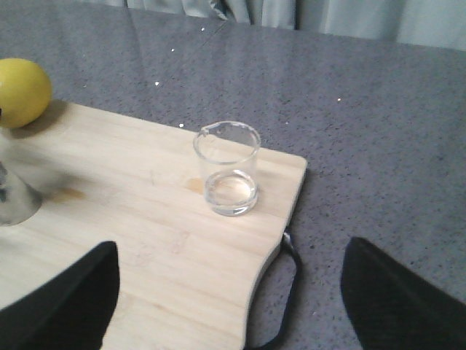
Q: gripper has to go left to reach the lemon? True or false?
A: true
Q: up or down in the cam view to aim at the lemon
Tell me briefly.
A: It's up.
